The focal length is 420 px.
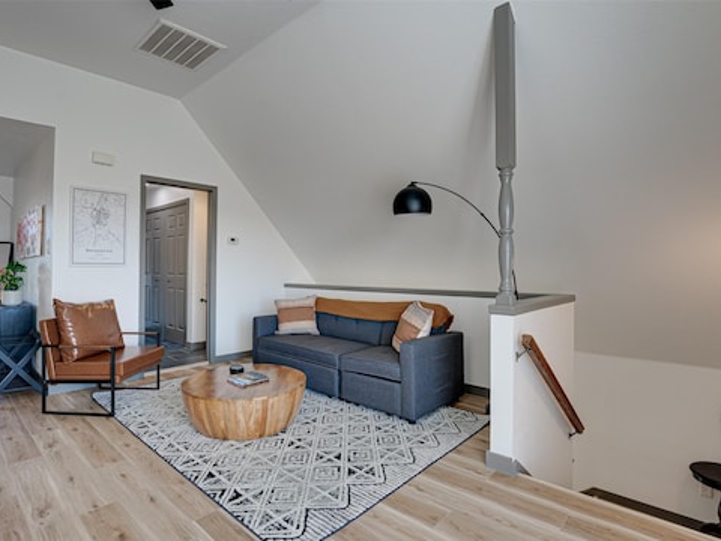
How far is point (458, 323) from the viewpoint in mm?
4267

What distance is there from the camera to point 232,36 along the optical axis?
3.39 meters

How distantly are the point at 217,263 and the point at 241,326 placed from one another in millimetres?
895

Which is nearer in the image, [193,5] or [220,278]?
[193,5]

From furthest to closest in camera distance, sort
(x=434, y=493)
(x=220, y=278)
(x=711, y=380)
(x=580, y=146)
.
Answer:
(x=220, y=278) > (x=711, y=380) > (x=580, y=146) > (x=434, y=493)

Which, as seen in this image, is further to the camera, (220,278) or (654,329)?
(220,278)

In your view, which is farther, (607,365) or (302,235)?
(302,235)

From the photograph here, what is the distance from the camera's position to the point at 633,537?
6.55 feet

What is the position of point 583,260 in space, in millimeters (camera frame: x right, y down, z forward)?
(1785, -79, 3537)

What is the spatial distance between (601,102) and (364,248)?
2.75m

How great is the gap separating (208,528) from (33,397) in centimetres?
286

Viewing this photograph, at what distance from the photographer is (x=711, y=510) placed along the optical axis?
3.65 m

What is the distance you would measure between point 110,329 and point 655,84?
14.7ft

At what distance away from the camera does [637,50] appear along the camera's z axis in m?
2.43

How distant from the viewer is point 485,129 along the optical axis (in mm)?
3163

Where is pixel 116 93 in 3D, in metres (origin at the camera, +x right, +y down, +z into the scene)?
(-2.52, -1.82, 4.10)

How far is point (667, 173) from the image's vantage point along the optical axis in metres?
2.81

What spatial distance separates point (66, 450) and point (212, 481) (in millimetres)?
1153

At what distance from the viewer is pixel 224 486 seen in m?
2.29

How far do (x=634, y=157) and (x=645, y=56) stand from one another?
621 millimetres

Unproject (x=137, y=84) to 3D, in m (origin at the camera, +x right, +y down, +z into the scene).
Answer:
(-2.35, -1.94, 4.19)

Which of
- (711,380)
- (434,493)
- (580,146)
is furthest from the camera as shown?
(711,380)

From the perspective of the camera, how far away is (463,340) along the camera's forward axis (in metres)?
4.08
